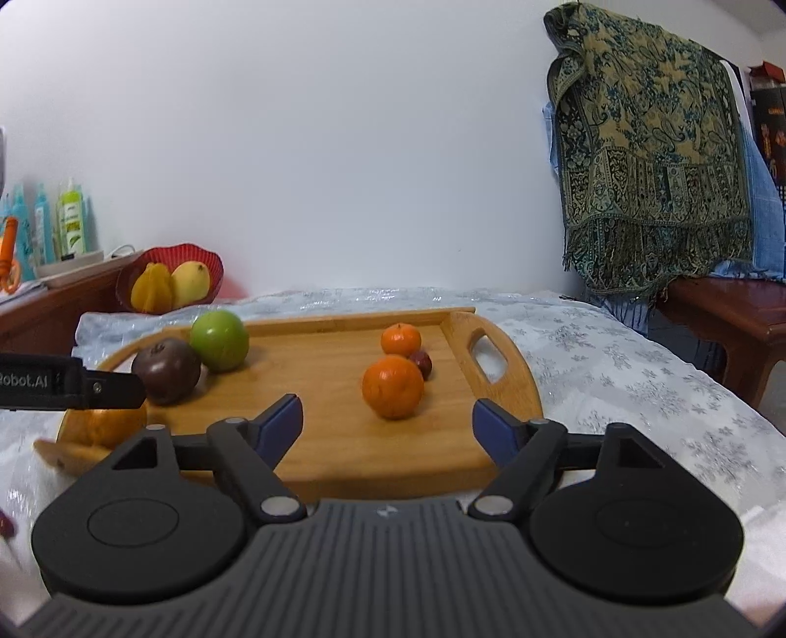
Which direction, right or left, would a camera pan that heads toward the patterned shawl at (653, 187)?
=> right
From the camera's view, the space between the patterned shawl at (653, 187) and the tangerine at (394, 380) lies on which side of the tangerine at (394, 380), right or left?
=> right
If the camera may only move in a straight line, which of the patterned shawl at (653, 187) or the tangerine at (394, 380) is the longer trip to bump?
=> the patterned shawl
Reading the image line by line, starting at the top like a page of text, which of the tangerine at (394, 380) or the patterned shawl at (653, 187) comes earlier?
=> the patterned shawl
